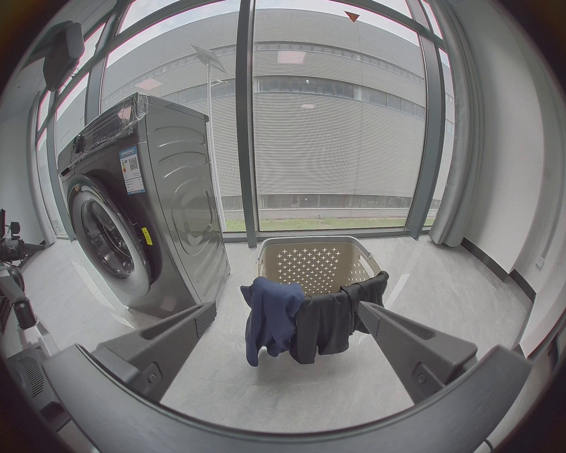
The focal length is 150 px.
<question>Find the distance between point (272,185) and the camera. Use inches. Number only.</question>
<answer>42.9</answer>
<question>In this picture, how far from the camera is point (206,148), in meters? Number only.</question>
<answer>0.571</answer>
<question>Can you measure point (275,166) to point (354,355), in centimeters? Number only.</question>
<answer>113.0</answer>
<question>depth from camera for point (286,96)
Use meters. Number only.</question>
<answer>0.812</answer>
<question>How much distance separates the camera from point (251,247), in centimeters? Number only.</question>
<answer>112.7</answer>
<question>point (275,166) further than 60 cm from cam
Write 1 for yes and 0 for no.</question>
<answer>1</answer>
